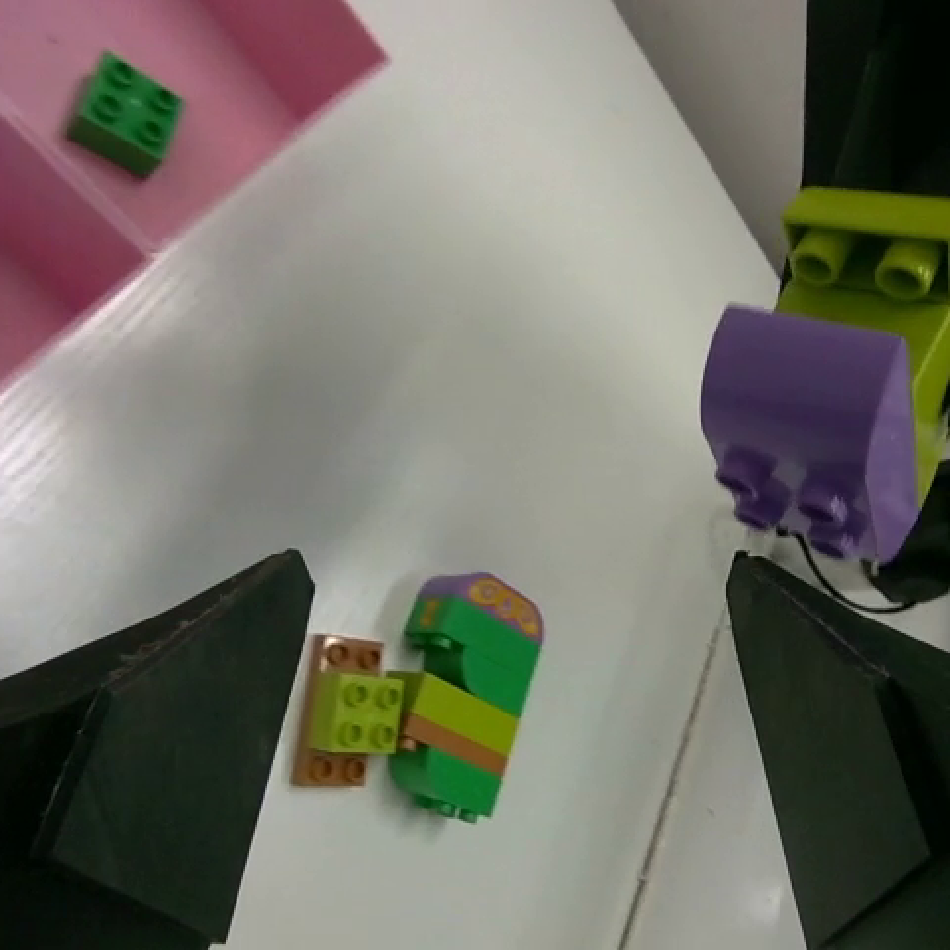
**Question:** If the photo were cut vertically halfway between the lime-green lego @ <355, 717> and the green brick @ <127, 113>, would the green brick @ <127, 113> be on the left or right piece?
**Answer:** left

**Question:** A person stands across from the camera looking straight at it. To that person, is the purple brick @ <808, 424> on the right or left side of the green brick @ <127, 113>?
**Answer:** left

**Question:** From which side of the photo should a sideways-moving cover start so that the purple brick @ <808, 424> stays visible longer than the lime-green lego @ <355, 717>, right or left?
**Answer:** left

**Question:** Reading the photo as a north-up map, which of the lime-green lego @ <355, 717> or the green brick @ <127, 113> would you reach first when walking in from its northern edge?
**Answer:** the green brick

